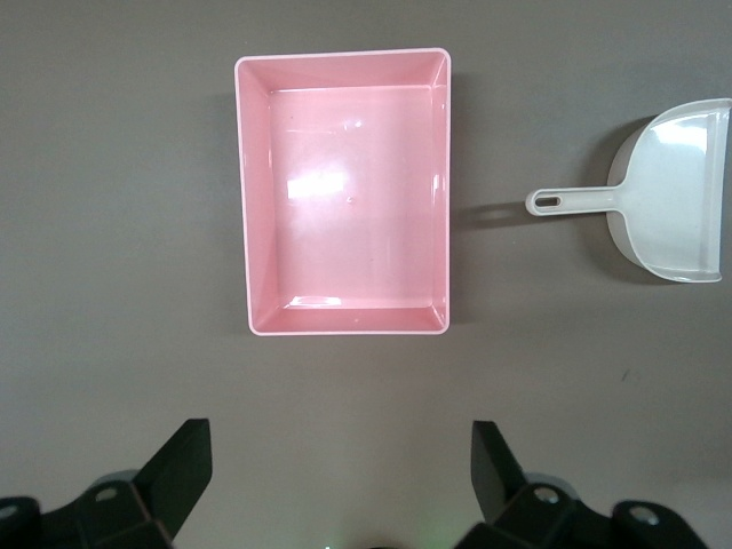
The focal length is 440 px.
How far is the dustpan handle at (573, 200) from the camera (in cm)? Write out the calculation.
True span ≈ 11.6 cm
Edge pixels: (525, 203), (614, 199)
Span in pixels = √((614 - 525)² + (203 - 199)²) = 89 px
Distance from the camera = focal length · true span / span in pixels = 440 · 11.6 / 89 = 57.3 cm
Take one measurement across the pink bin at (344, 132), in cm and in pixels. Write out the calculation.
True span ≈ 32.2 cm
Edge pixels: (342, 52), (345, 332)
Span in pixels = √((345 - 342)² + (332 - 52)²) = 280 px
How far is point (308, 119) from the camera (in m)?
0.592
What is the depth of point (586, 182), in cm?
59.2
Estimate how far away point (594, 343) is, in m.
0.621
